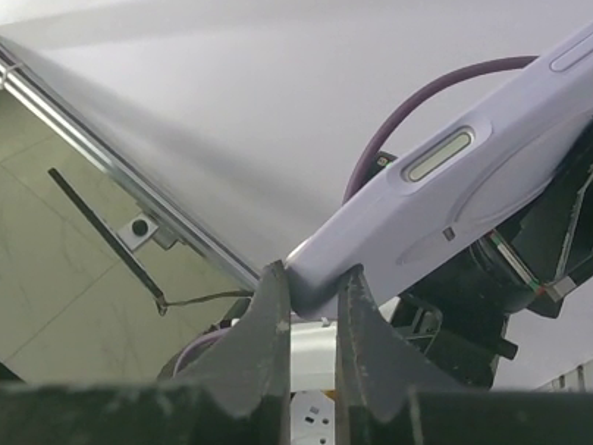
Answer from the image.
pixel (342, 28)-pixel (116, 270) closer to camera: pixel (342, 28)
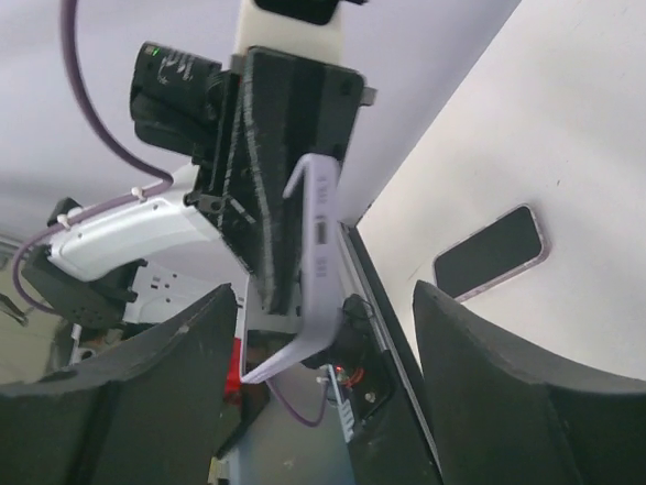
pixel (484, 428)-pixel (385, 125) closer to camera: pixel (484, 428)
